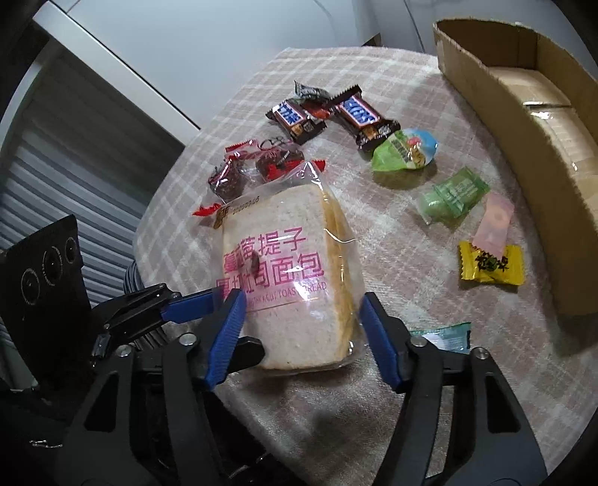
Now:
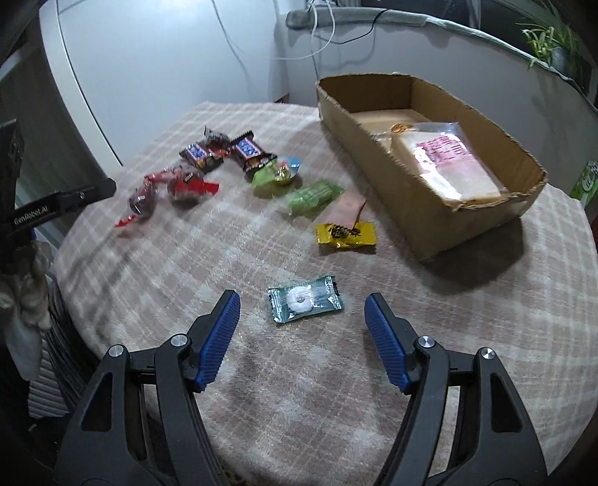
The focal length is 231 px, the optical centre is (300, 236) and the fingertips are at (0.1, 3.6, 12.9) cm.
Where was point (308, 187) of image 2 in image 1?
[449, 182]
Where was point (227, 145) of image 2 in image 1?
[327, 103]
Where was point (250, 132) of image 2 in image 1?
[357, 86]
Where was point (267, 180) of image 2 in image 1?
[395, 167]
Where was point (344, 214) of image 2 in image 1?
[493, 233]
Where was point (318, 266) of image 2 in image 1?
[455, 305]
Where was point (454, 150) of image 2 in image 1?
out of view
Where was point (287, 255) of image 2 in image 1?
[421, 284]
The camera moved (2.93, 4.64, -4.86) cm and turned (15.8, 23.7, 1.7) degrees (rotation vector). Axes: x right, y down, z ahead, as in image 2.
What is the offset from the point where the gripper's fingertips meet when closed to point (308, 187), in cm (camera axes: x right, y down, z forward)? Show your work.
Match in image 1: (449, 182)
Lens distortion: too large to triangulate
Depth ≈ 20.3 cm
Right of the camera = (x - centre x) · depth / focal length = (308 - 300) · 20.3 / 231 = 0.7 cm
Down from the camera = (y - centre y) · depth / focal length = (187 - 236) · 20.3 / 231 = -4.3 cm
From the fingertips = (right, down, depth) - fingertips = (0.7, -4.3, 20.3) - (0.1, 3.6, 12.9) = (0.6, -7.9, 7.4) cm
Between the fingers? no
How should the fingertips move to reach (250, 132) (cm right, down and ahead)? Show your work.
Match in image 1: (357, 86)
Lens distortion: too large to triangulate
Depth ≈ 27.1 cm
Right of the camera ≈ -6.4 cm
Down from the camera ≈ -13.5 cm
From the fingertips = (right, down, depth) - fingertips = (-6.4, -13.5, 27.1) - (0.1, 3.6, 12.9) = (-6.5, -17.1, 14.2) cm
Between the fingers? no
